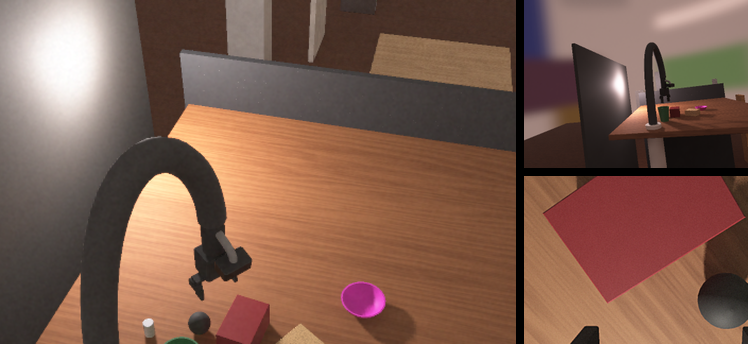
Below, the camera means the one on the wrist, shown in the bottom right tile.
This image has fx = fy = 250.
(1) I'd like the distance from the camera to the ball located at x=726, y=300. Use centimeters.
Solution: 16.7
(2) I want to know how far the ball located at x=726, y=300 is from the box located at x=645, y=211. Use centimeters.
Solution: 8.2
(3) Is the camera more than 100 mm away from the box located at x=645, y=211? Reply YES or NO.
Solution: YES
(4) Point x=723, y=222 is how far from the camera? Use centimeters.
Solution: 14.3
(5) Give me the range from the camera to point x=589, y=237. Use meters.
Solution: 0.156
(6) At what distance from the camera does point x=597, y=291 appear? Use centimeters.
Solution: 22.3
